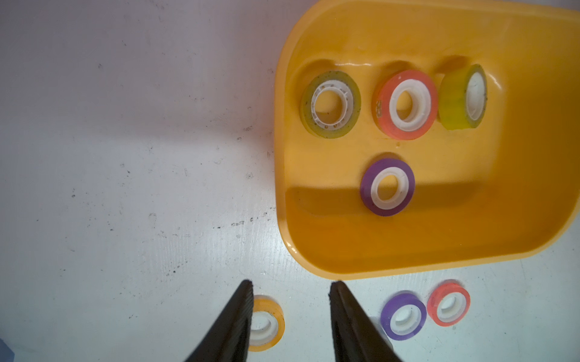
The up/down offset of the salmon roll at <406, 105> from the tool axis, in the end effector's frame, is 6.1 centimeters up.
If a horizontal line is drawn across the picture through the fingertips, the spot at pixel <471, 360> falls below it.
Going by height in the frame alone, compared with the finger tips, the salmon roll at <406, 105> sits higher.
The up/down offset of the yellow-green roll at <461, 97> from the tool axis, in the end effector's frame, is 6.8 centimeters up.
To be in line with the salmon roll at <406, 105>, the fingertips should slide 10.6 centimeters right.
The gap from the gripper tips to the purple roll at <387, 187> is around 15.0 centimeters.
